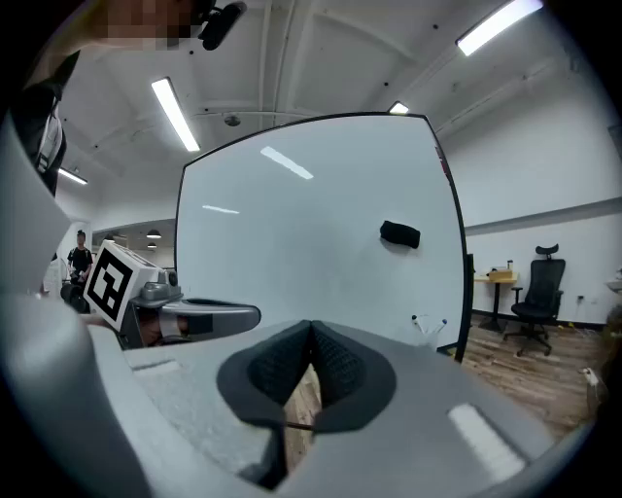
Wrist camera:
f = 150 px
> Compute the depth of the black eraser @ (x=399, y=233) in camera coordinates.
0.374 metres
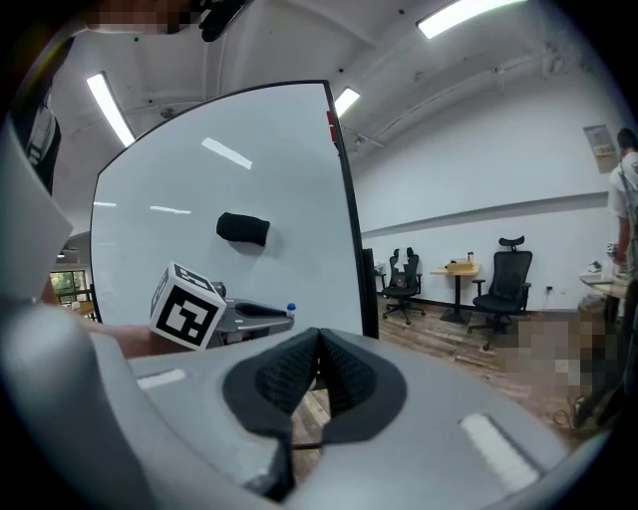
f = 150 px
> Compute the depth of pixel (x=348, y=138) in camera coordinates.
2.338 metres
